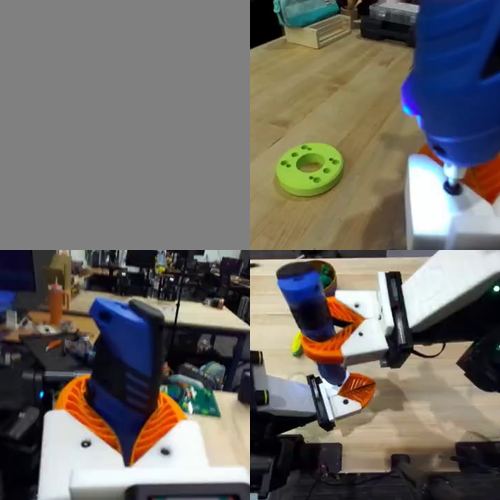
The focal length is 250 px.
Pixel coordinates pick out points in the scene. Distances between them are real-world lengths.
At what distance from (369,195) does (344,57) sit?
46.6 centimetres

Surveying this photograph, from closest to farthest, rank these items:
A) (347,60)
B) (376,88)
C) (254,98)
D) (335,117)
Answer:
(335,117) < (254,98) < (376,88) < (347,60)

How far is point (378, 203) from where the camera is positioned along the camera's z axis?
33.4 cm

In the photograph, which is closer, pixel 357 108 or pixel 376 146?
pixel 376 146

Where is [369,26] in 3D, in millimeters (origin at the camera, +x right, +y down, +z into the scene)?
(-15, -312, 809)

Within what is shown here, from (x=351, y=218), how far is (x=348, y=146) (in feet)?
0.44

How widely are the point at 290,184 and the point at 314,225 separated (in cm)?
6.2

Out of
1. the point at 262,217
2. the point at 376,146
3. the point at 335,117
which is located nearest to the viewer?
the point at 262,217

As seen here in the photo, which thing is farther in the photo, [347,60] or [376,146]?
[347,60]

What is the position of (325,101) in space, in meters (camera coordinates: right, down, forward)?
(-0.100, -0.047, 0.526)

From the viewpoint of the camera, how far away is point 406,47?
0.80m

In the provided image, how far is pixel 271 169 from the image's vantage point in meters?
0.38

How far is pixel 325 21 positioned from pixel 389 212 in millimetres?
648

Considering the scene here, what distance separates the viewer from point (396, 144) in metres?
0.43

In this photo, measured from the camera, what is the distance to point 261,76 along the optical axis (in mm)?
599

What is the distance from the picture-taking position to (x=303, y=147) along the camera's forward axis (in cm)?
38.7

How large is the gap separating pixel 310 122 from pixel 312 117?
15 millimetres

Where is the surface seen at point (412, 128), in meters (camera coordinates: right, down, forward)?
(0.071, 0.007, 0.465)

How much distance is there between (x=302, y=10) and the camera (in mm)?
725

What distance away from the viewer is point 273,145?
0.42m

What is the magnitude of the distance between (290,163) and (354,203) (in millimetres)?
106

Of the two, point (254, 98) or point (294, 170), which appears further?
point (254, 98)

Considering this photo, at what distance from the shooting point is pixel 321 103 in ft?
1.71
